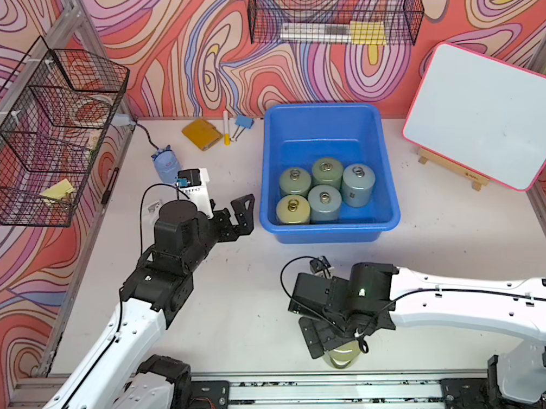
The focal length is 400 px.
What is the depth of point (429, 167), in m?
1.11
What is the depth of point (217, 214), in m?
0.69
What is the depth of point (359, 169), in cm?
97.5
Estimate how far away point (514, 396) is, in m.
0.61
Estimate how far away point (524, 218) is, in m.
1.01
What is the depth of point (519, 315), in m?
0.43
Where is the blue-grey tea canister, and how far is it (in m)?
(324, 201), 0.927 m
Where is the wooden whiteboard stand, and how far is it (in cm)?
(425, 156), 108.0 cm
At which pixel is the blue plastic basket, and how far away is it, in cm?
(294, 135), 114.8 cm
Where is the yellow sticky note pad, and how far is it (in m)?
(203, 135), 1.175 m
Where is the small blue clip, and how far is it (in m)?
(242, 121), 1.214 m
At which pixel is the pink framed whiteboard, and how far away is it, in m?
(505, 132), 0.970 m
